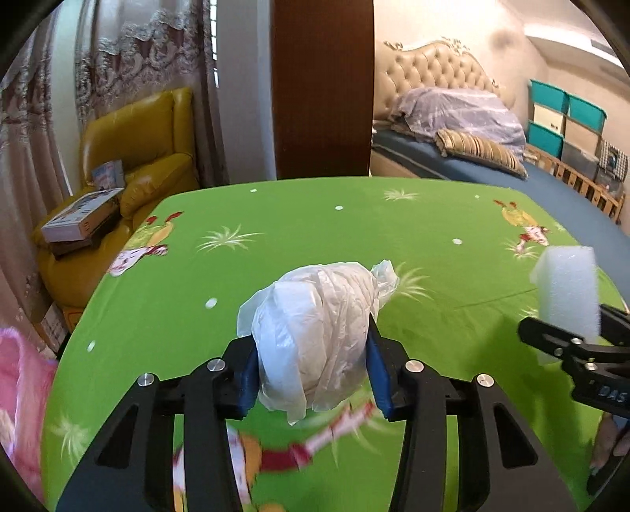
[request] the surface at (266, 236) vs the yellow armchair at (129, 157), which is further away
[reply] The yellow armchair at (129, 157).
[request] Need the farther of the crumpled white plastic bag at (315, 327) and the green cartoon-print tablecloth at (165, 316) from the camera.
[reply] The green cartoon-print tablecloth.
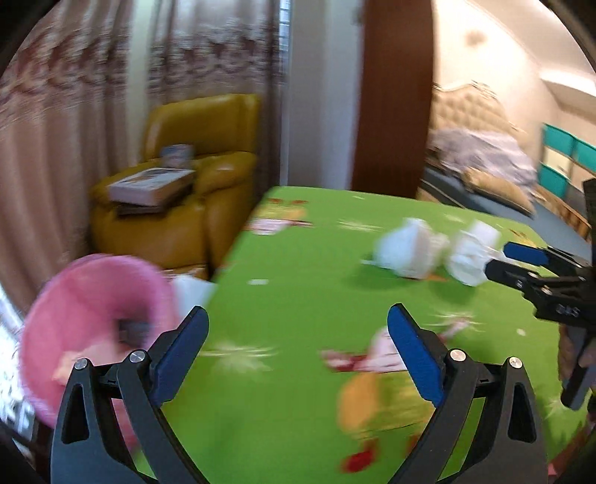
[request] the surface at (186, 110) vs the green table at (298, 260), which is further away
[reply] The surface at (186, 110).
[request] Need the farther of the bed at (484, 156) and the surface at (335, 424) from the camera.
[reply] The bed at (484, 156).
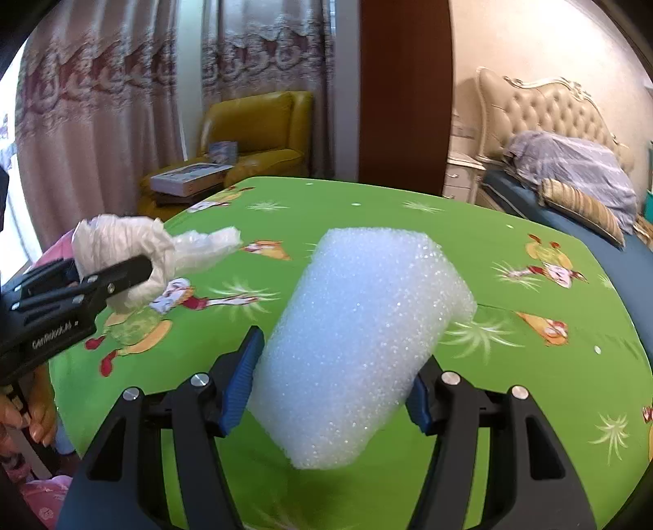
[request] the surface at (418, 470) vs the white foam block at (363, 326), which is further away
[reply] The surface at (418, 470).
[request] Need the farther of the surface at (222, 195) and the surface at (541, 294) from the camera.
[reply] The surface at (222, 195).
